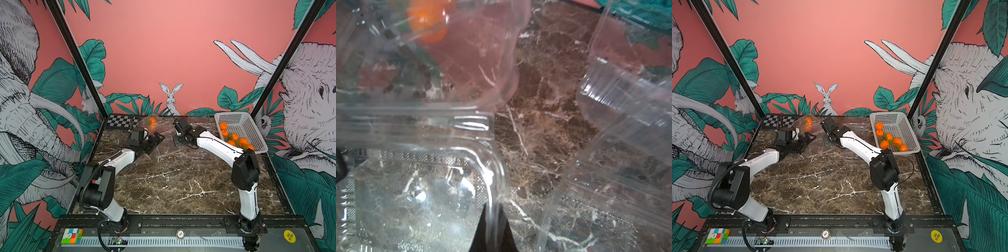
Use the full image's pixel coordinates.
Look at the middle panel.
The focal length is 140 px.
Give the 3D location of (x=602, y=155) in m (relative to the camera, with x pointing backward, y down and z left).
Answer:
(-0.247, 0.045, -0.160)

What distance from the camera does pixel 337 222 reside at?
0.197 metres

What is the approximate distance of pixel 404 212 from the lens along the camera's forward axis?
0.208 m

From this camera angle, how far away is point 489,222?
7.9 cm

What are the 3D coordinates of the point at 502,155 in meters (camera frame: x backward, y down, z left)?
(-0.233, 0.046, 0.004)

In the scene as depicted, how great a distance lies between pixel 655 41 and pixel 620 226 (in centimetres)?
30.7

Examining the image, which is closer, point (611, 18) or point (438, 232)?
point (438, 232)

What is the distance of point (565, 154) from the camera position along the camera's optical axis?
0.242m

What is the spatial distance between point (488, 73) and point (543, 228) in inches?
10.01

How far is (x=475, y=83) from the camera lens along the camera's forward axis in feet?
0.821

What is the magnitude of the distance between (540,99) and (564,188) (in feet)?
0.463

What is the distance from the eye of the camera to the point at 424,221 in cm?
20.8

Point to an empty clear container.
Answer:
(422,196)

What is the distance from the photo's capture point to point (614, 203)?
23.6cm

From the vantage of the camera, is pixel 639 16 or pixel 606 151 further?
pixel 639 16

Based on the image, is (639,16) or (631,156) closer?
(631,156)

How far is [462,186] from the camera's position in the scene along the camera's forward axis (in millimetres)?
221

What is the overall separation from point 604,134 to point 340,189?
0.445 m
